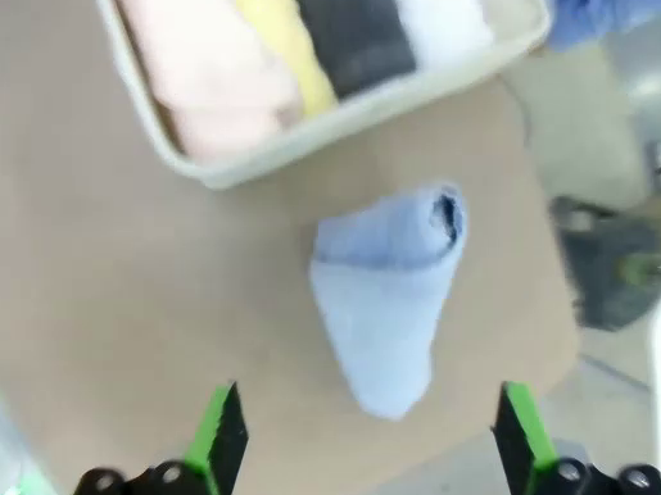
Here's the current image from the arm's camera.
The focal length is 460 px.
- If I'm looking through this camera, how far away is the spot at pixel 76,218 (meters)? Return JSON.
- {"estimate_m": 0.376}
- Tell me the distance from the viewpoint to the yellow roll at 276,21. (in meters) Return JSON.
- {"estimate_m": 0.315}
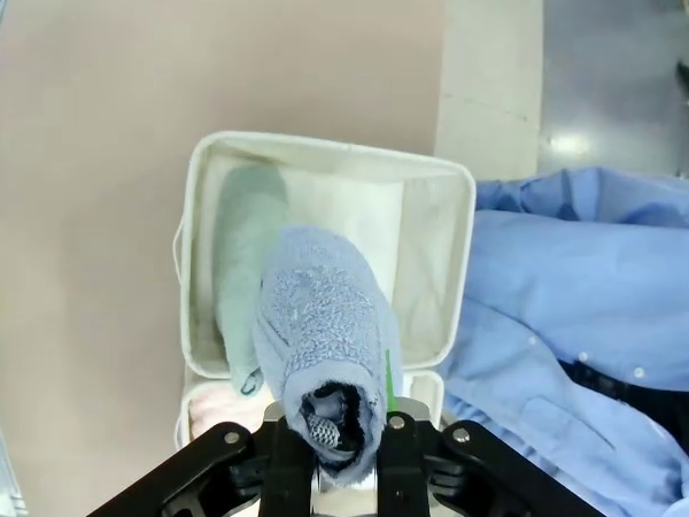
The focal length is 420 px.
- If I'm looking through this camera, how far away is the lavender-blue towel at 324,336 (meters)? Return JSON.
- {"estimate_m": 0.112}
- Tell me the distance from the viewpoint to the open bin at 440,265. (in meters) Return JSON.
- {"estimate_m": 0.470}
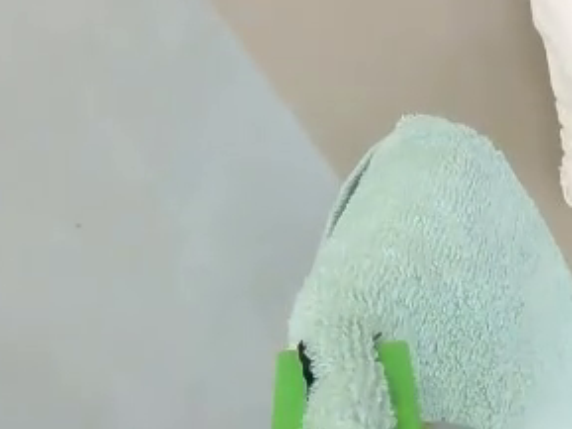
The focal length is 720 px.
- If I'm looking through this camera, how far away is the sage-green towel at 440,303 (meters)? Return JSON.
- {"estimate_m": 0.179}
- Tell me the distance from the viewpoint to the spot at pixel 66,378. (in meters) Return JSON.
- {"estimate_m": 2.292}
